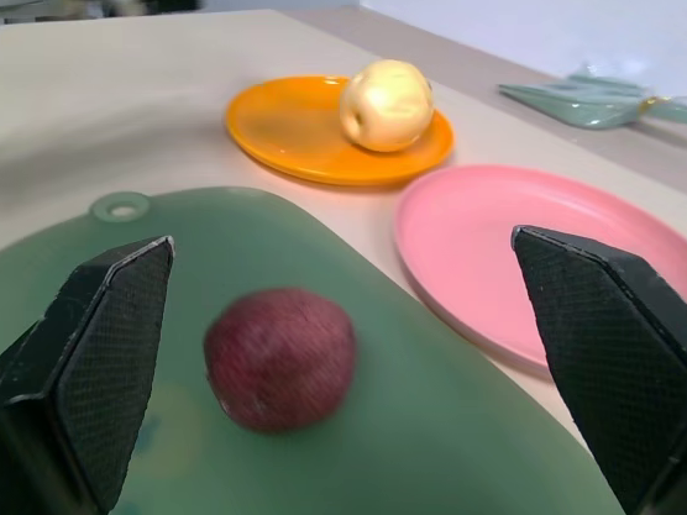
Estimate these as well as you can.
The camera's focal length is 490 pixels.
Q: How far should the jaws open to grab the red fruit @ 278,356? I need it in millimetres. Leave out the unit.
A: 59
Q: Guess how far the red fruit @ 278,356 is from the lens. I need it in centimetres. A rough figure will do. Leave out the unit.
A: 18
